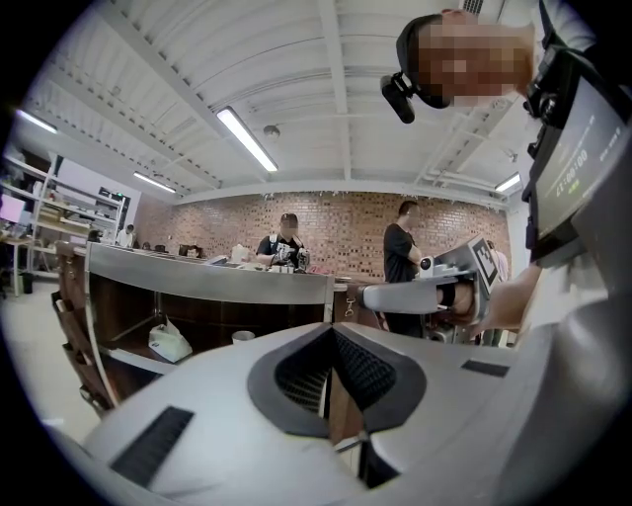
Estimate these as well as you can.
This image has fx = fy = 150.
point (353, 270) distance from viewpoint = 2.17 m
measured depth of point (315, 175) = 2.43 m
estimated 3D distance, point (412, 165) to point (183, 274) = 2.74 m
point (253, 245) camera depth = 2.41 m
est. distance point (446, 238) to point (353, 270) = 1.59 m
